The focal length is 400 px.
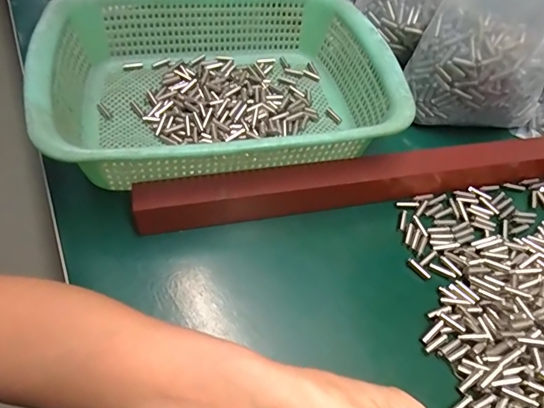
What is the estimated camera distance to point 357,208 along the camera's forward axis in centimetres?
36.5

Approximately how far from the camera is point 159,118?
1.224 ft

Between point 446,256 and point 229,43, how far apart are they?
0.306 m

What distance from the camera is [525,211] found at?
379 mm

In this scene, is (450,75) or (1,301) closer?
(1,301)

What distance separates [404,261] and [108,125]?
285 mm

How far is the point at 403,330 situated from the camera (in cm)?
30.7

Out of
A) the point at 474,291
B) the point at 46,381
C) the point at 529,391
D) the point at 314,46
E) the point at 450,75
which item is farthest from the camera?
the point at 314,46

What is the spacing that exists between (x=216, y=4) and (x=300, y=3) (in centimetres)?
8.8

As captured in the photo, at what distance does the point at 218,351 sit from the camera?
0.685 ft

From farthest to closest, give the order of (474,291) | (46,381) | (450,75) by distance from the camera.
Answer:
(450,75), (474,291), (46,381)

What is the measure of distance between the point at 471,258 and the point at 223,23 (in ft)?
1.077

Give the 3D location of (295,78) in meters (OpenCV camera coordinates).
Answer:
(0.026, -0.136, 0.434)

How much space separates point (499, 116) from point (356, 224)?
0.191 metres

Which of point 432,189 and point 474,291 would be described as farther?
point 432,189

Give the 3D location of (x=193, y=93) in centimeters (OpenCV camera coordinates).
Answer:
(-7.7, -11.0, 39.2)

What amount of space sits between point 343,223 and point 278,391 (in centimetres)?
19.0

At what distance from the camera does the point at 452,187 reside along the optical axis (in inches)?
15.17

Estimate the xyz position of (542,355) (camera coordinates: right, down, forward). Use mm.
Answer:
(184, 103, 283)

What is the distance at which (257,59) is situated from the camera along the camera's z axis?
17.02 inches

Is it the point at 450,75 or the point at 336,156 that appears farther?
the point at 450,75

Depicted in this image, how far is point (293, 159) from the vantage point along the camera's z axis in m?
0.326

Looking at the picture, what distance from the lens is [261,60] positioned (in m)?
0.434
